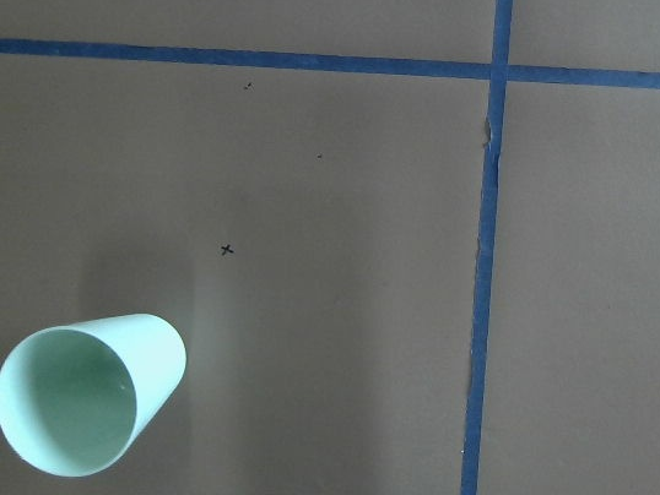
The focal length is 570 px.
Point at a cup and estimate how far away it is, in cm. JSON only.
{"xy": [86, 384], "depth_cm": 34.7}
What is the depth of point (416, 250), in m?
0.359
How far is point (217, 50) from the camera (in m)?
0.364
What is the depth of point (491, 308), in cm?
35.7
